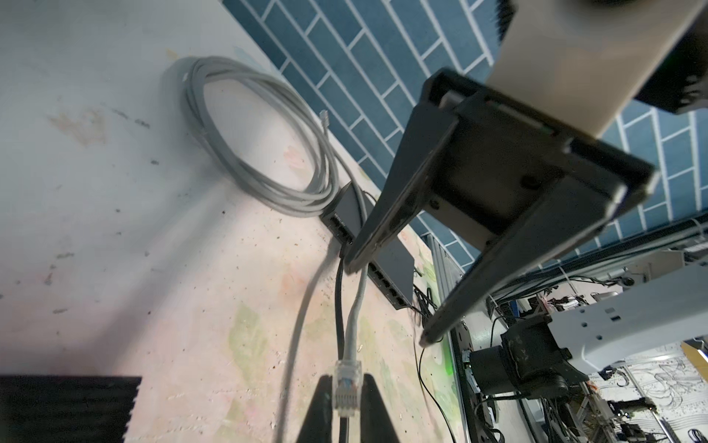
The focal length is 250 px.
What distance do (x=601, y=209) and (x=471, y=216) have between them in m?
0.048

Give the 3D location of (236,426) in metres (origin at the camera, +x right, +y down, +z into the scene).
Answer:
(-0.064, 0.102, 0.147)

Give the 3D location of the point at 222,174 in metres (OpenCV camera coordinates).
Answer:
(-0.109, -0.056, 0.221)

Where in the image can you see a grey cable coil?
(260,133)

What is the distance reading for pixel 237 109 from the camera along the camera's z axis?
0.907 ft

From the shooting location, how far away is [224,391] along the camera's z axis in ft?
0.495

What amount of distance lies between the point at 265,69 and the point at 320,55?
0.123m

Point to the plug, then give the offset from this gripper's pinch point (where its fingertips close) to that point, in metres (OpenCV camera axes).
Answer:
[347, 386], offset (0.002, -0.002, -0.005)

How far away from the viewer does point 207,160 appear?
216mm

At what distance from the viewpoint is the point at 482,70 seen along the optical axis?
0.416 metres

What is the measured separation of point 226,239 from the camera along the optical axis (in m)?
0.196

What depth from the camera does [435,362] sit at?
365 millimetres

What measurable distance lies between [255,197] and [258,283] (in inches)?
3.24

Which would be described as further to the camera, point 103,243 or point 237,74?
point 237,74

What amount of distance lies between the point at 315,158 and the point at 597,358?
1.385 feet

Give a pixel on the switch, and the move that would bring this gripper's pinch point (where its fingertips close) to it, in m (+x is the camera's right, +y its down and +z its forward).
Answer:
(389, 264), offset (0.063, -0.021, 0.244)

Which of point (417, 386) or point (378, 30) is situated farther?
point (378, 30)

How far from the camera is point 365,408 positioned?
0.074 metres

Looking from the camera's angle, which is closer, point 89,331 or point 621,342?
point 89,331

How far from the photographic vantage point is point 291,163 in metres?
0.308
